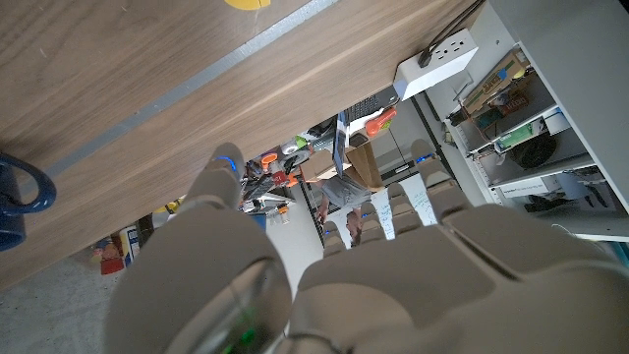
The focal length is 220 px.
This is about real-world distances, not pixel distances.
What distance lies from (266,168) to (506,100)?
67.73 inches

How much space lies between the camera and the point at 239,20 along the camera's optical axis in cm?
23.4

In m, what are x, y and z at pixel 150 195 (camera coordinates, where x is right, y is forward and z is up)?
(-0.379, 0.501, -0.015)

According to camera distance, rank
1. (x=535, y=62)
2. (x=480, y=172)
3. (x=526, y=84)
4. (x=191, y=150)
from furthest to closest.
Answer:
(x=480, y=172)
(x=526, y=84)
(x=535, y=62)
(x=191, y=150)

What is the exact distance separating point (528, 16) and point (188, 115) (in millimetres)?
1553

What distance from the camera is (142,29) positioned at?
20.6cm

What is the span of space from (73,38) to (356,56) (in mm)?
337

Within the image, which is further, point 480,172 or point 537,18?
point 480,172

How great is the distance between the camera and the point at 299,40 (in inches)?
11.38

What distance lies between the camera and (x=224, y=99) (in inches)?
12.94

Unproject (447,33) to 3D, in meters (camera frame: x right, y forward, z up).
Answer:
(0.215, 0.355, 0.231)

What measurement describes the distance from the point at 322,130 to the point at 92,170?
58.6 cm

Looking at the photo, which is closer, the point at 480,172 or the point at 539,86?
the point at 539,86

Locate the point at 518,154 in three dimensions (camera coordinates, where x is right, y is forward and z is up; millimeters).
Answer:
(1501, 1611, 224)

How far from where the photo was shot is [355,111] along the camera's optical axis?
0.794m

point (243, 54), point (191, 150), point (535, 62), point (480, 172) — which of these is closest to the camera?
point (243, 54)

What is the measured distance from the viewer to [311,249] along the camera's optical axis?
2.228m

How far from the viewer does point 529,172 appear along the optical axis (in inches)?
63.40

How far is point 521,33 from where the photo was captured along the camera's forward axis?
1.049 m

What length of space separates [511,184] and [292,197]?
179.7 cm

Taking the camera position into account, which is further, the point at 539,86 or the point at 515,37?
the point at 539,86

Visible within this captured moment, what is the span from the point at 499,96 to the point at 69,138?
198.8 cm

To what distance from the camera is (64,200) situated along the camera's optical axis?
1.276ft
